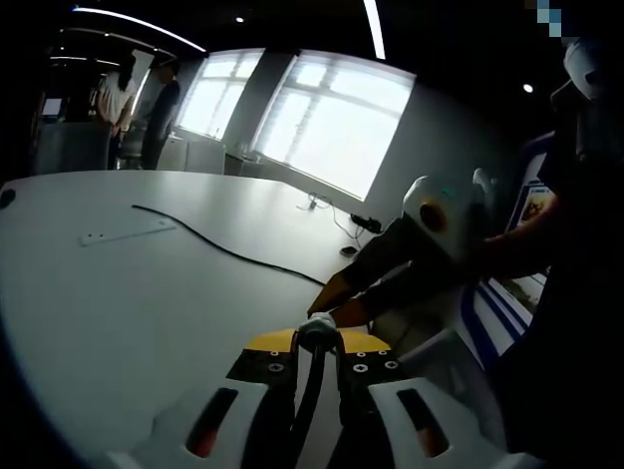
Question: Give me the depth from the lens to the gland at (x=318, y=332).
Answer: Around 0.1 metres

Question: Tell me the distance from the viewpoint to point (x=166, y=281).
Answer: Around 0.3 metres

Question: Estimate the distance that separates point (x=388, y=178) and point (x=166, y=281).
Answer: Around 2.2 metres

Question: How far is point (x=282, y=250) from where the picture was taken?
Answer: Around 0.7 metres

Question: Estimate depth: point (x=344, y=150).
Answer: Around 2.3 metres

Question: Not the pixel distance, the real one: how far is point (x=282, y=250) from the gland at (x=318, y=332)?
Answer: Around 0.6 metres

